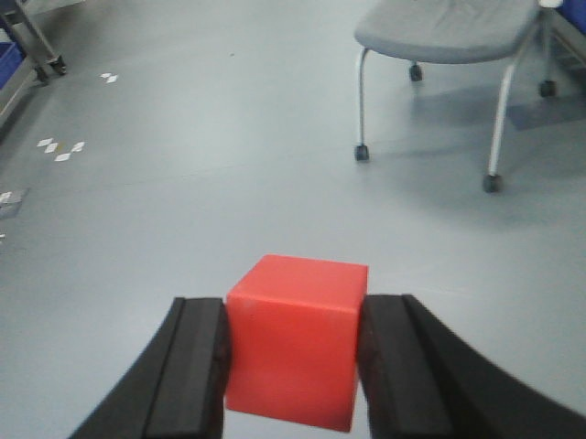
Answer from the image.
How far from the camera would you say the bright red matte cube @ (293,340) is in feet? Format: JSON
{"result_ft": 0.4}
How far from the camera would you say the spot at pixel (162,164) is in feet? Format: JSON
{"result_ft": 6.1}
How far from the camera would you say the spot at pixel (250,80) is in feet? Format: JSON
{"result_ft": 7.0}
How far from the camera would you say the spot at pixel (140,110) is in feet? Format: JSON
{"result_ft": 7.2}
How far from the camera would you say the spot at pixel (183,33) is in feet? Format: JSON
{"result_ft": 9.0}
How far from the camera would you say the spot at pixel (371,390) is in feet? Format: JSON
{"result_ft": 0.3}
